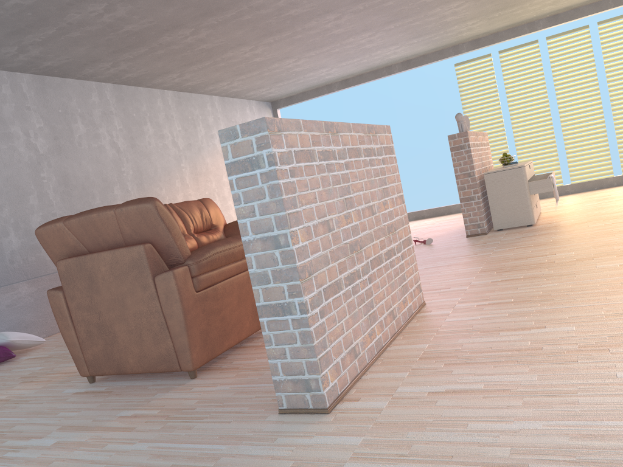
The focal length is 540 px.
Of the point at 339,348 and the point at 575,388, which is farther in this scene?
the point at 339,348

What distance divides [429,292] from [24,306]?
347 centimetres

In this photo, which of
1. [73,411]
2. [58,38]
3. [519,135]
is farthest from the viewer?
[519,135]

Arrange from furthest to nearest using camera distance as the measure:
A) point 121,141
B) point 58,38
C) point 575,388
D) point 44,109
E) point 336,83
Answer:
point 336,83 > point 121,141 > point 44,109 > point 58,38 > point 575,388

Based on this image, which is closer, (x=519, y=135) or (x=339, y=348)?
(x=339, y=348)

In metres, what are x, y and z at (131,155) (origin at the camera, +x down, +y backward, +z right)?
(-0.91, -6.30, -2.10)

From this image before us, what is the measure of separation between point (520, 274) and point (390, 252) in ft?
3.72

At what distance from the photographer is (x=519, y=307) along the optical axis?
2699 mm

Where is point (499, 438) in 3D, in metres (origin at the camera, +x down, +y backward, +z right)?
(0.57, -1.50, 0.52)

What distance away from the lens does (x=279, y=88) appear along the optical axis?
8436 mm

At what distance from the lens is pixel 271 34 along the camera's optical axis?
5636mm

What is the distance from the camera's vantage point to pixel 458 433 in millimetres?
1570

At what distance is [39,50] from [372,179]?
3.59 metres

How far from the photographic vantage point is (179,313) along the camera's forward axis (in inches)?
100

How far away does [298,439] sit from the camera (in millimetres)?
1752

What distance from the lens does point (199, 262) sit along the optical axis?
265 cm

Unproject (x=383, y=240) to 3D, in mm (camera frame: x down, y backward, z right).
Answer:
(35, -2691, 360)

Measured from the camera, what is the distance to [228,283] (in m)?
2.88

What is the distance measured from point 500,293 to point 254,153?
6.02ft

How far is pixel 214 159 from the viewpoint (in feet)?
25.4

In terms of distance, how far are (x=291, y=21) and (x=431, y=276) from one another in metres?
2.99

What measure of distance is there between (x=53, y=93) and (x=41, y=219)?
52.5 inches

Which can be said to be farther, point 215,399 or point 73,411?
point 73,411
